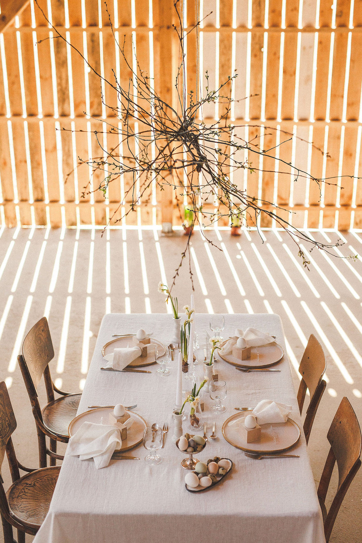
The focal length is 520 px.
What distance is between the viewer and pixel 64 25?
639cm

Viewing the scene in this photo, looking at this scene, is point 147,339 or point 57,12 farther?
point 57,12

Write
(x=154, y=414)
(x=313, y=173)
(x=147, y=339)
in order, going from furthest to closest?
(x=313, y=173) → (x=147, y=339) → (x=154, y=414)

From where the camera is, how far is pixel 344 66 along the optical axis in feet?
21.0

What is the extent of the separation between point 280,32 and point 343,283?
3154 mm

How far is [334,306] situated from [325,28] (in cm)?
349

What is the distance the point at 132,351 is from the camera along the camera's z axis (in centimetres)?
265

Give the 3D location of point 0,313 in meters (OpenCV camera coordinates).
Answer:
(-1.70, 0.40, 4.91)

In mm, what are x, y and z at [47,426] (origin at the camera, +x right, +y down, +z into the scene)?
(-698, 807, 2723)

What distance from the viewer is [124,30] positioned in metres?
6.36

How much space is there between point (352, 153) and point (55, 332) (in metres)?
4.42

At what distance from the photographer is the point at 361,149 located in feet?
22.3

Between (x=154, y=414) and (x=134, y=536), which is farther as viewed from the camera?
(x=154, y=414)

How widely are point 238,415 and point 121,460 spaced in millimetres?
553

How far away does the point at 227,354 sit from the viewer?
274cm

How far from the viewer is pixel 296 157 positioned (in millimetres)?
6883

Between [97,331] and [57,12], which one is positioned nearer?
[97,331]

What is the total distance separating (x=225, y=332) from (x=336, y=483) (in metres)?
1.09

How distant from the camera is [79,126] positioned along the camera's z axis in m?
6.76

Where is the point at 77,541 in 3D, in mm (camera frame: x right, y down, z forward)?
(-362, 948, 1828)

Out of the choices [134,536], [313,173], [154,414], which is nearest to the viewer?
[134,536]

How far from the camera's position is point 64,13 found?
636cm

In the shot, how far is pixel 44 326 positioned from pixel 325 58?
516cm
